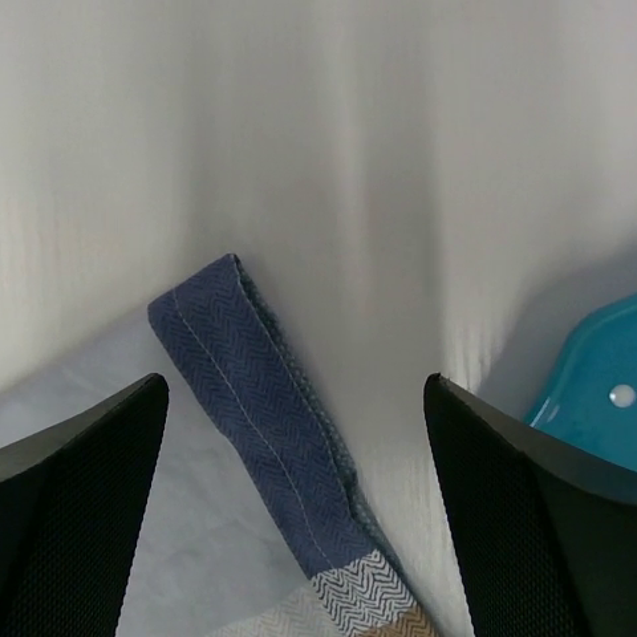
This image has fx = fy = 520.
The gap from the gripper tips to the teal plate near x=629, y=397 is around 11 centimetres.
